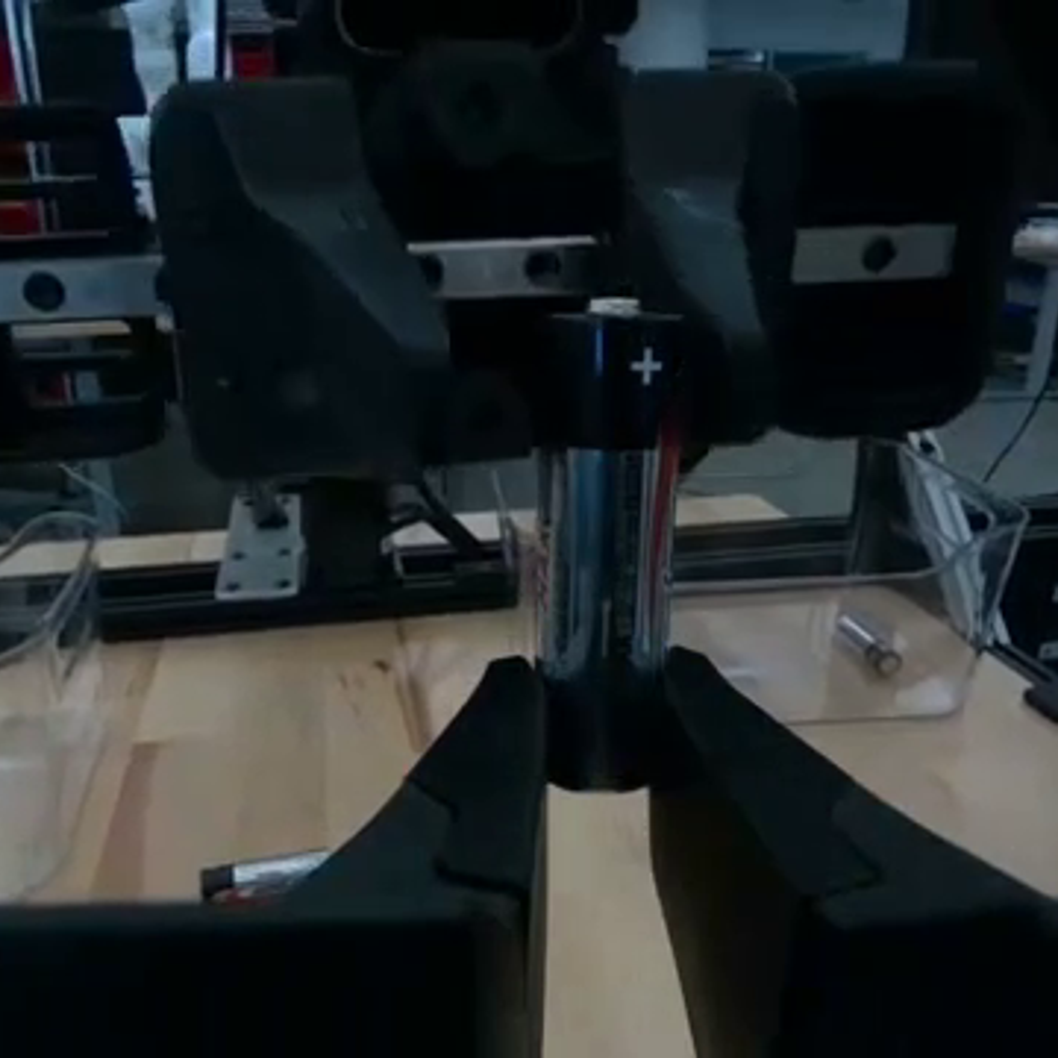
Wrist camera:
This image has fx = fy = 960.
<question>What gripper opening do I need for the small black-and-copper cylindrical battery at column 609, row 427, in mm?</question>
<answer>13 mm</answer>
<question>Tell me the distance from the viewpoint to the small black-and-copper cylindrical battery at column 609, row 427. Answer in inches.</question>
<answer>3.6 in</answer>
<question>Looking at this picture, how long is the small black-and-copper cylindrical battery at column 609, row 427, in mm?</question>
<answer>49 mm</answer>
